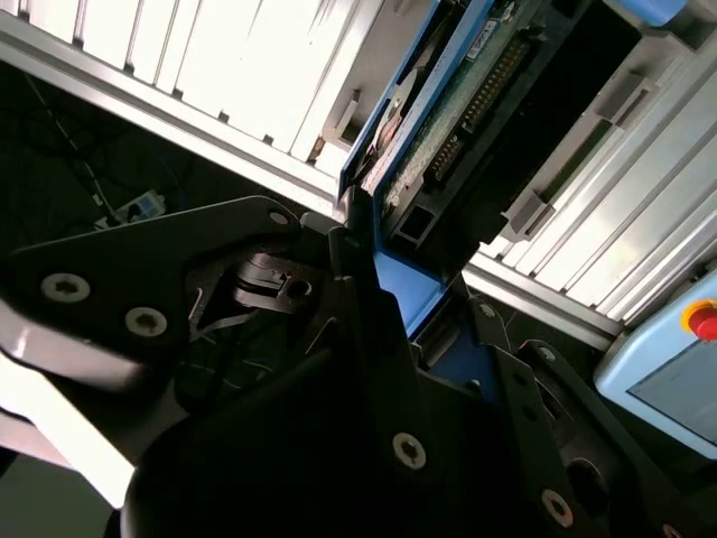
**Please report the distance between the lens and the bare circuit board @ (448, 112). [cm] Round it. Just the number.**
13

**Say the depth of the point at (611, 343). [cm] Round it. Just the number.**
48

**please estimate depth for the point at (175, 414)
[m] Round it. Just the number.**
0.07

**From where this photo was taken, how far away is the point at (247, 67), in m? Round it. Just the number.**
0.35

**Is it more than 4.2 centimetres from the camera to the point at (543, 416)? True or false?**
true

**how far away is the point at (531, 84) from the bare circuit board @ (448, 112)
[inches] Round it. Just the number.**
1

